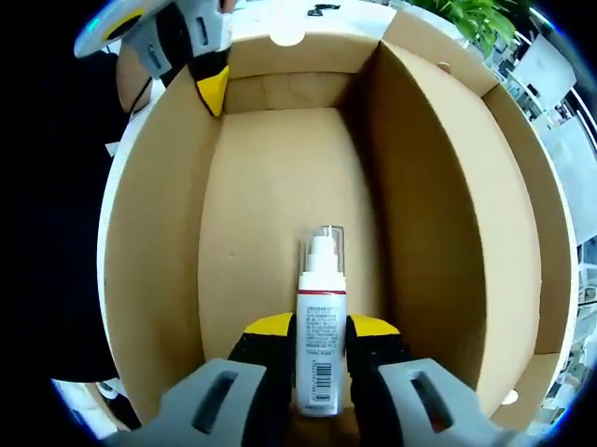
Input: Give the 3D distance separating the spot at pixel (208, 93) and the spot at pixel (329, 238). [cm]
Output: 15.2
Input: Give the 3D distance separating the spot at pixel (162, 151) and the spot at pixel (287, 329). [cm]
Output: 12.6
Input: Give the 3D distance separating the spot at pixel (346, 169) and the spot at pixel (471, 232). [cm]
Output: 12.0
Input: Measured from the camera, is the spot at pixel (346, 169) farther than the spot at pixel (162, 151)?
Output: yes
